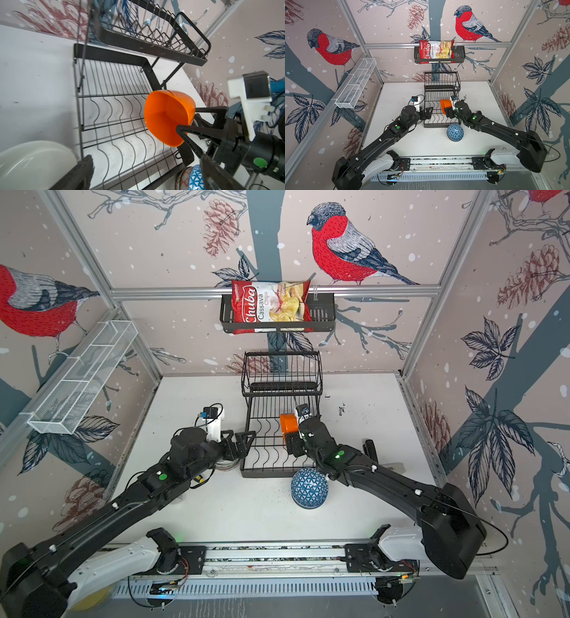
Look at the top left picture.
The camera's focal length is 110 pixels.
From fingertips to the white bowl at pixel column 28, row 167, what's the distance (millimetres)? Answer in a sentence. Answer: The separation between the fingertips and the white bowl at pixel column 28, row 167 measures 214 mm.
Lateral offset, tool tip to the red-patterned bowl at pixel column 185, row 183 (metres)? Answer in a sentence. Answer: The arm's lateral step to align the jaws with the red-patterned bowl at pixel column 185, row 183 is 0.090 m right.
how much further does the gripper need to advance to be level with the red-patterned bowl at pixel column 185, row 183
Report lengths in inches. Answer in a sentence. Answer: Moving straight along its axis, the tool tip reaches the level of the red-patterned bowl at pixel column 185, row 183 after 3.1 in.
